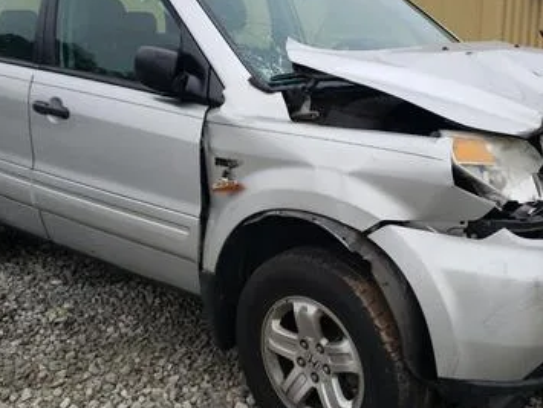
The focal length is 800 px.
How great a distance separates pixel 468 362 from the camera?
237cm

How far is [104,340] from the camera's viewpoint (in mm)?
3778

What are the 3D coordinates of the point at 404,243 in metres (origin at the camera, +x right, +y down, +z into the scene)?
(0.40, 0.12, 2.41)

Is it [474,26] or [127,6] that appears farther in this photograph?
[474,26]

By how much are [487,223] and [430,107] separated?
43 centimetres

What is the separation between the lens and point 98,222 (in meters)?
3.47

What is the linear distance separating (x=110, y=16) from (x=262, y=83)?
97cm

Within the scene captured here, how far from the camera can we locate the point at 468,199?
2.33m

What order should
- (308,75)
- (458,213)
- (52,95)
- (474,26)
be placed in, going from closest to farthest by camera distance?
(458,213) → (308,75) → (52,95) → (474,26)

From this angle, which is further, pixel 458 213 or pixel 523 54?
pixel 523 54

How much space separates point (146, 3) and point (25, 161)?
1000 millimetres

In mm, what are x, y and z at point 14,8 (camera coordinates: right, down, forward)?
(-1268, -968, 3963)

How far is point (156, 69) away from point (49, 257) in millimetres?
2325

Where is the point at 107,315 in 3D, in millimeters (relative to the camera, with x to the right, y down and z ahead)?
(-812, 554, 4027)

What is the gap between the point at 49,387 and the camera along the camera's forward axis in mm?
3375

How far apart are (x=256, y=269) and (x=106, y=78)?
1.10 metres

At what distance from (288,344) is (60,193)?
1.39 metres

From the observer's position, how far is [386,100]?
116 inches

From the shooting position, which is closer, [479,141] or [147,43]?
[479,141]

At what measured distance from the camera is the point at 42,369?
352 cm

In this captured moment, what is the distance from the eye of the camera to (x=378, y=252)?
8.20 feet

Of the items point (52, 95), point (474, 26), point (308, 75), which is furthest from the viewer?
point (474, 26)

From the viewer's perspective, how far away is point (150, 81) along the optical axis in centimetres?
292
